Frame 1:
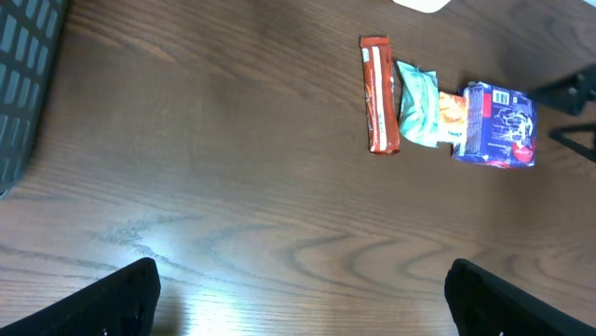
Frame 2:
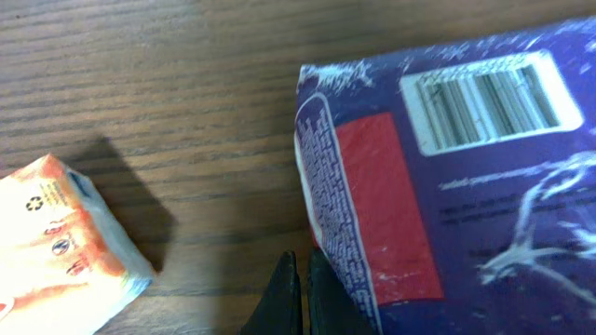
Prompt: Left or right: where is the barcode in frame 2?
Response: right

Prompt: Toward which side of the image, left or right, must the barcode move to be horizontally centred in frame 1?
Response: left

